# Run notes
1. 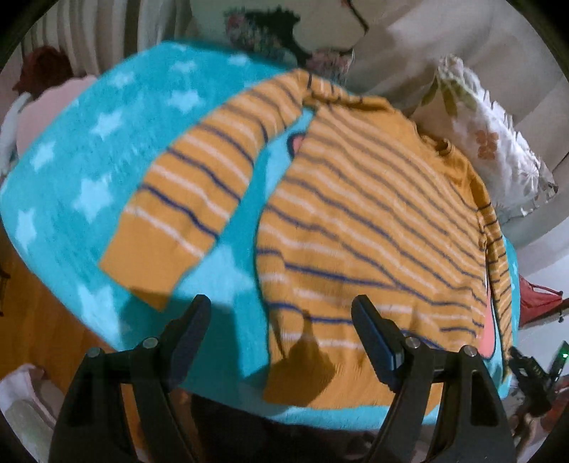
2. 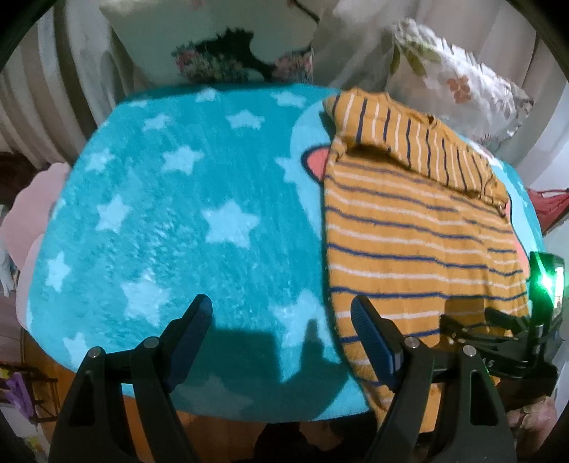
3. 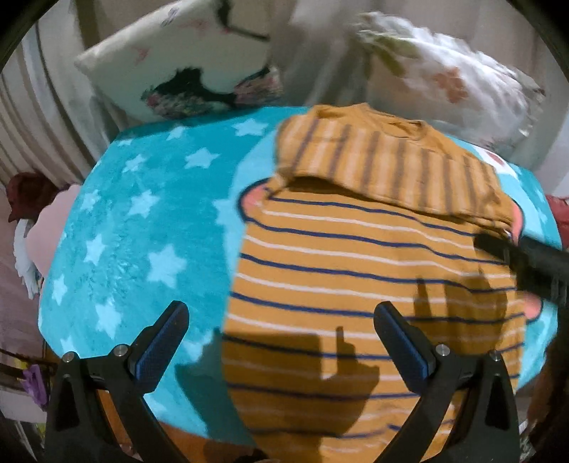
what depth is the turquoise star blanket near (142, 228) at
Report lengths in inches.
~10.0 inches.
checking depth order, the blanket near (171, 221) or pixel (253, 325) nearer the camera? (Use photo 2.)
Pixel (253, 325).
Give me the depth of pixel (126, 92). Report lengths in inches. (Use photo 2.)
~12.5 inches.
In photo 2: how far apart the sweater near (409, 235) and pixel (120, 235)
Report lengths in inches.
~12.6 inches.
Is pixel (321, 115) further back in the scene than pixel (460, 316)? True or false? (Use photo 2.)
True.
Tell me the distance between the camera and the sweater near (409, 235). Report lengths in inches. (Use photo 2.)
~8.5 inches.
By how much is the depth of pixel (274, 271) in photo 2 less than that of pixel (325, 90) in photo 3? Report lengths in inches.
6.9 inches.
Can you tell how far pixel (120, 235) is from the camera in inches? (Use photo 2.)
~7.5 inches.
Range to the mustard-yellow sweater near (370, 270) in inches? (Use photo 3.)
~8.1 inches.
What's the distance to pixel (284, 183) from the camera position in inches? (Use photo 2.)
~9.4 inches.
